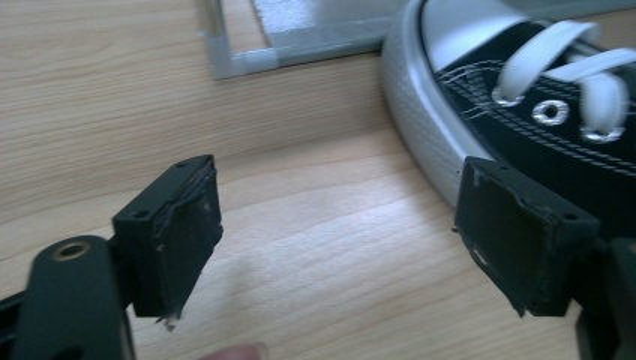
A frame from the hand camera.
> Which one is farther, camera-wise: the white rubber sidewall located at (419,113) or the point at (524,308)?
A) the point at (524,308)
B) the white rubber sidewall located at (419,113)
B) the white rubber sidewall located at (419,113)
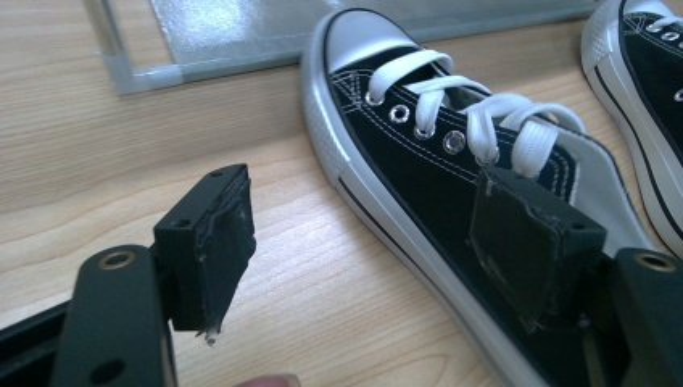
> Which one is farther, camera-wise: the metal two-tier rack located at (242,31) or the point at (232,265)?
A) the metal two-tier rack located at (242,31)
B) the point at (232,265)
A) the metal two-tier rack located at (242,31)
